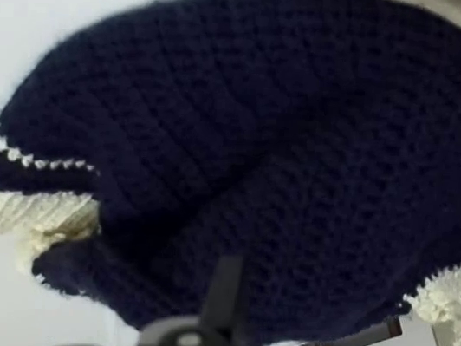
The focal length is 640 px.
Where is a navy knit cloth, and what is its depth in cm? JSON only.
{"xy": [285, 125], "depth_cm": 29.0}
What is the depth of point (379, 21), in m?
0.269
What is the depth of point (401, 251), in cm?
28.8
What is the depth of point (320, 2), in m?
0.274
